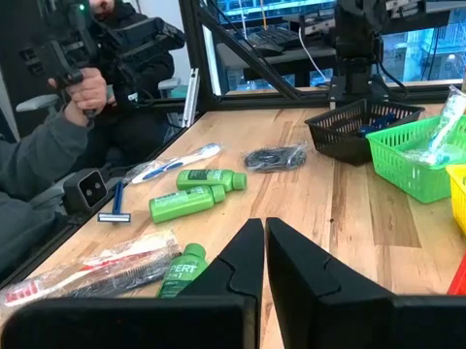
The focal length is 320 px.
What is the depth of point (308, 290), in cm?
6.2
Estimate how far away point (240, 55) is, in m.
0.734
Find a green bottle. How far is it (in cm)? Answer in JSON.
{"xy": [196, 199], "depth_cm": 40.6}
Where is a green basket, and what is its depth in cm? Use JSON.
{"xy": [410, 175], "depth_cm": 37.0}
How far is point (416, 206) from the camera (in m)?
0.368
